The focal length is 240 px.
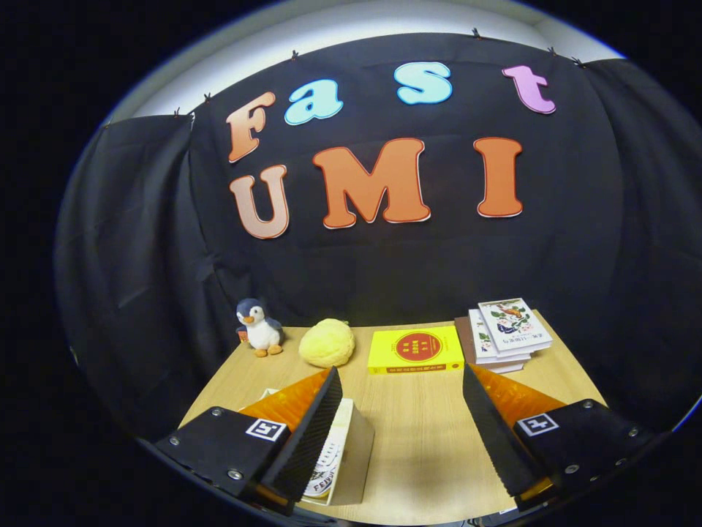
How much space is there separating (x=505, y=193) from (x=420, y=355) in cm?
63.5

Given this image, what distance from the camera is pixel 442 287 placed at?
80.0 cm

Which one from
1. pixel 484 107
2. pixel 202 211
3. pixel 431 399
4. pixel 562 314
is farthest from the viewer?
pixel 202 211

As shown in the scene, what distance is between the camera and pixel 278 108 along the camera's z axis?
727mm

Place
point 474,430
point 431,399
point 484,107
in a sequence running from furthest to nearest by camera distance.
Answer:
point 484,107
point 431,399
point 474,430

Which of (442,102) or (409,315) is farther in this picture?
(409,315)

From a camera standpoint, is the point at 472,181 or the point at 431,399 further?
the point at 472,181

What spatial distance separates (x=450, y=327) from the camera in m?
0.675

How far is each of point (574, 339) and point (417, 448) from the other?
0.930 m

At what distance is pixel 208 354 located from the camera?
1.049 meters

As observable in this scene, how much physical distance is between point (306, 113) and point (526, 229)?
916 millimetres

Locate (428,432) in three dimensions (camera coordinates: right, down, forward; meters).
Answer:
(0.143, 0.416, 0.372)

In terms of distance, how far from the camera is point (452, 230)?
724 millimetres

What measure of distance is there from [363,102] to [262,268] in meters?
0.859

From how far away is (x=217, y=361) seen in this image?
1077 mm

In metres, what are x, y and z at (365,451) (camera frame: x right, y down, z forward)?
(0.001, 0.420, 0.329)

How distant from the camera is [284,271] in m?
0.996

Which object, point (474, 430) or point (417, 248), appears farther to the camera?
point (417, 248)

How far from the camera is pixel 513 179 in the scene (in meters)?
0.599

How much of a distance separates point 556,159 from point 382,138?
1.990ft

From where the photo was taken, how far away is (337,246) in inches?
34.21

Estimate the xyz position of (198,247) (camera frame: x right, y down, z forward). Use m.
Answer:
(-0.784, -0.101, 1.040)

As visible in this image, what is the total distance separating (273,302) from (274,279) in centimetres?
14.8
